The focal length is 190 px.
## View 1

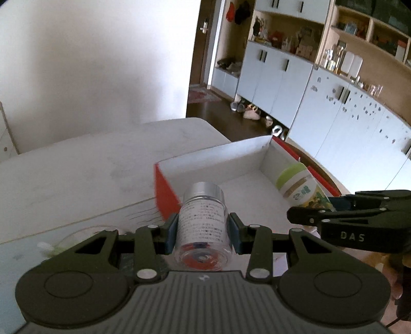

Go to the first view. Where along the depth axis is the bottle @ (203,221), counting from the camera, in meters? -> 0.12
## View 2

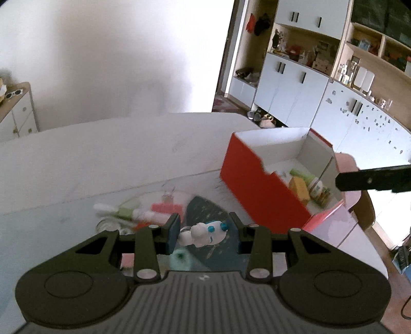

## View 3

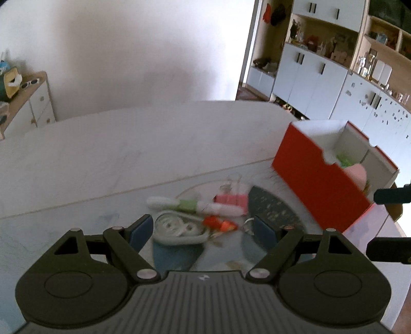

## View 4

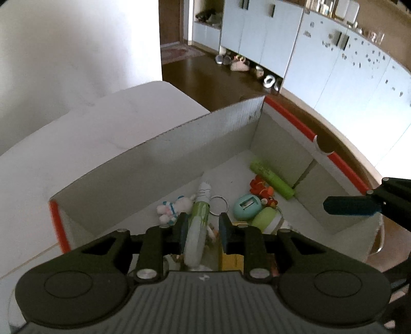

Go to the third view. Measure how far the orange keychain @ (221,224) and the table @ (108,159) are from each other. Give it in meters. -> 0.24
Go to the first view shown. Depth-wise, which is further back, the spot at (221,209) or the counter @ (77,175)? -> counter @ (77,175)
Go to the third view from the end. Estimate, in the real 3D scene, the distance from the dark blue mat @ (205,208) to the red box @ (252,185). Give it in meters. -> 0.09
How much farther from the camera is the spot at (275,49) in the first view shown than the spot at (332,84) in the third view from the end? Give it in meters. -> 0.25
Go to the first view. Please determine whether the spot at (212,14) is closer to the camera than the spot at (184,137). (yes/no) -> No
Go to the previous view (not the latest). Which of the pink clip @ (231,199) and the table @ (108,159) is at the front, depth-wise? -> pink clip
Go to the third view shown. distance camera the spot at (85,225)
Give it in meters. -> 0.23
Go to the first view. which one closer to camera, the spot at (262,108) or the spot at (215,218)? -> spot at (215,218)
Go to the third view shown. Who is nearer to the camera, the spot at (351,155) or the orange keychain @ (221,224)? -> orange keychain @ (221,224)
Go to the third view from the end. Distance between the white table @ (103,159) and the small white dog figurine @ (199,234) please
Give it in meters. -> 0.35
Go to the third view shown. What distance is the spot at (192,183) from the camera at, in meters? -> 0.32
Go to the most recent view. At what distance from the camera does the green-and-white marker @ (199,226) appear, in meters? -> 0.19
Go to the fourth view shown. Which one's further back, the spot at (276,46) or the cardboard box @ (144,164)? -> spot at (276,46)
